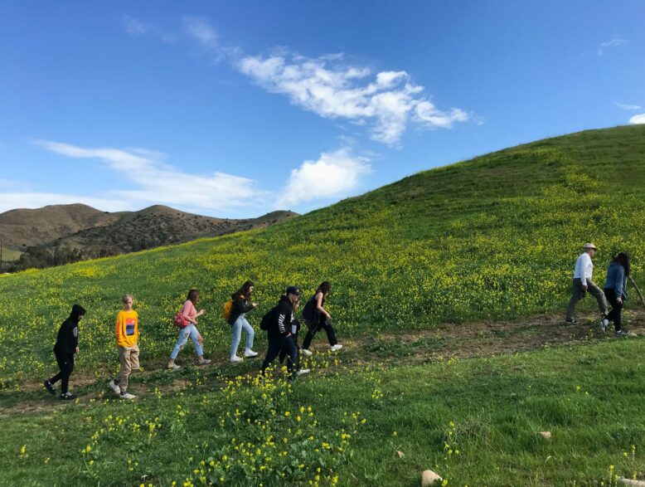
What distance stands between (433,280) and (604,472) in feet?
46.7

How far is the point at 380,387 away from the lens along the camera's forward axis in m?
8.05

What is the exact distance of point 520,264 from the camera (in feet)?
63.4

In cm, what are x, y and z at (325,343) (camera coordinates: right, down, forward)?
(10, 335, 1339)

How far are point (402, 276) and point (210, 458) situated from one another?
1557 centimetres

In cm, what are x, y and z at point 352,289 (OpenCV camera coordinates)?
(142, 219, 1888)

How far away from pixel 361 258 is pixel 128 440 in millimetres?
19619

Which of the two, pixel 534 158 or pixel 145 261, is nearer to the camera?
pixel 145 261

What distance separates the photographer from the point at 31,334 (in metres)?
16.7

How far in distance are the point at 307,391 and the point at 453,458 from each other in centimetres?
347

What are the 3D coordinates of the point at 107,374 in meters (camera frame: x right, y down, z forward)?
(-6.59, 4.01, 12.27)

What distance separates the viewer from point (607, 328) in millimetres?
11828

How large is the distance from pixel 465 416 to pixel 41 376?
41.3 ft

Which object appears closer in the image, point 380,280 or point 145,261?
point 380,280

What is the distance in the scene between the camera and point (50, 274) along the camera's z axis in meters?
35.3

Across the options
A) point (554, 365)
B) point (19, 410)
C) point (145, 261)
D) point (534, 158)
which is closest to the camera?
point (554, 365)

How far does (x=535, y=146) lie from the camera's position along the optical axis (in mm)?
48250

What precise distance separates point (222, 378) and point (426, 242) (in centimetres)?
1892

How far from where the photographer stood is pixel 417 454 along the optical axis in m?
5.37

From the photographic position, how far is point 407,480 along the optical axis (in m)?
4.79

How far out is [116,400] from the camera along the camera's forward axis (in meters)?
9.86

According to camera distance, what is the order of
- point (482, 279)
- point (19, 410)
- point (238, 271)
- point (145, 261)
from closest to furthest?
point (19, 410)
point (482, 279)
point (238, 271)
point (145, 261)
